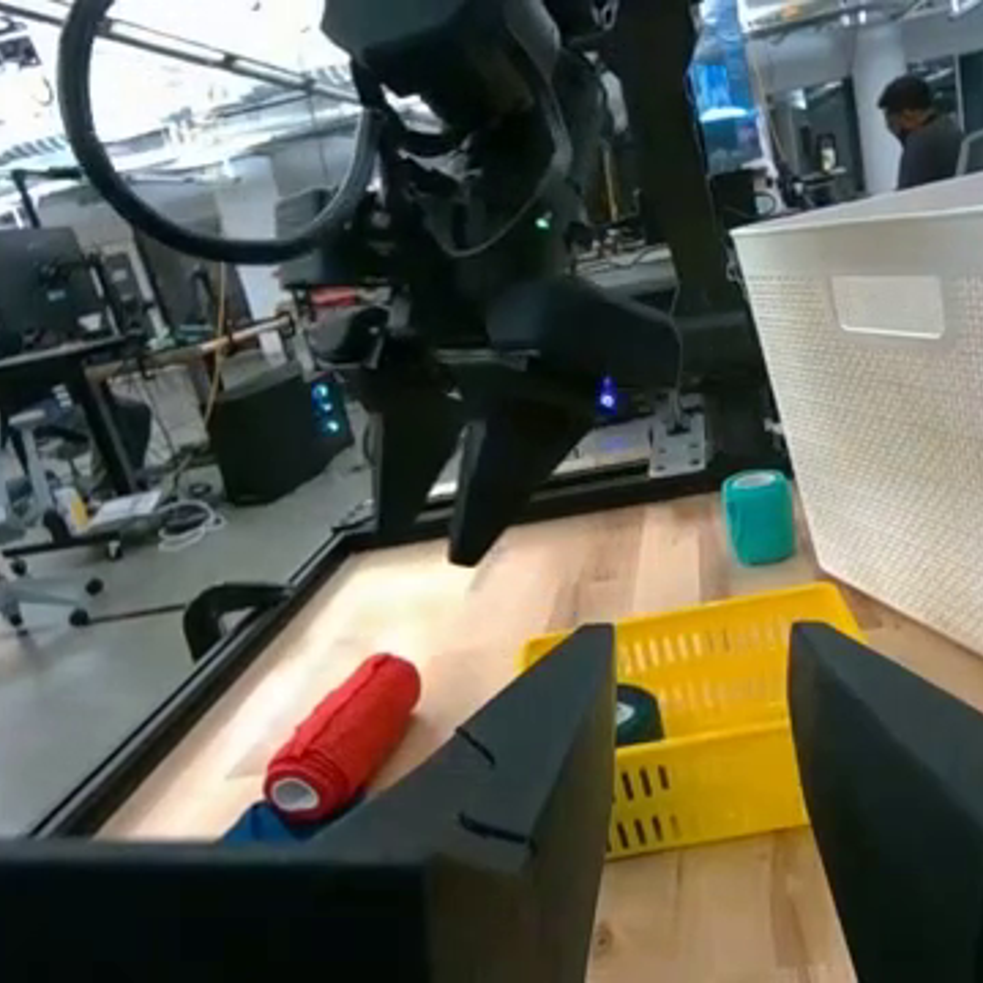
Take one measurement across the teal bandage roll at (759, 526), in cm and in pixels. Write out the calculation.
Actual size ≈ 6.4 cm
Endpoints: (754, 472), (763, 564)
Apparent size = sqrt((763 - 754)^2 + (564 - 472)^2) = 92 px
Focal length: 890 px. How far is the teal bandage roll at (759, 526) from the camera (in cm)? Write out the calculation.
Depth = focal length * actual size / apparent size = 890 * 6.4 / 92 = 61.9 cm
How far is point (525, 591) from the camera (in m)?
0.663
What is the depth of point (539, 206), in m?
0.326
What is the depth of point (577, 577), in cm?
67.0
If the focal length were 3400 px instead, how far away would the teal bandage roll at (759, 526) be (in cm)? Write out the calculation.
Depth = focal length * actual size / apparent size = 3400 * 6.4 / 92 = 236.5 cm
